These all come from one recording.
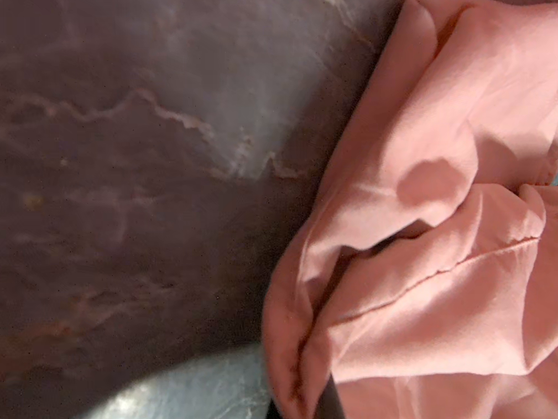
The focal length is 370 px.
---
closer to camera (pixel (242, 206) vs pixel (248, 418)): pixel (242, 206)
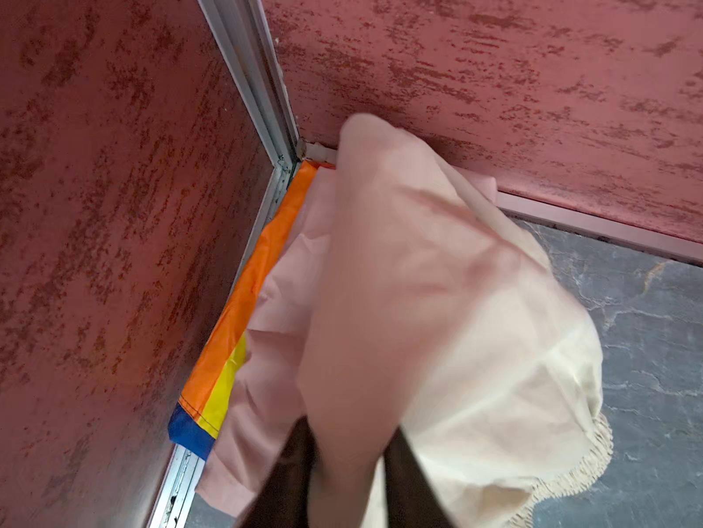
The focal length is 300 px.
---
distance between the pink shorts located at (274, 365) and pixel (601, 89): 0.322 m
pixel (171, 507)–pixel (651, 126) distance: 0.566 m
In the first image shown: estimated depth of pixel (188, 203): 0.081 m
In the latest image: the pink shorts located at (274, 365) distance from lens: 0.237 m
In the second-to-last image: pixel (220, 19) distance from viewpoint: 0.072 m
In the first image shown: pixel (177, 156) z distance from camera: 0.076 m
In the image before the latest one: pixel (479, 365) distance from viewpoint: 0.125 m
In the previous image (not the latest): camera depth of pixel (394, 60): 0.102 m
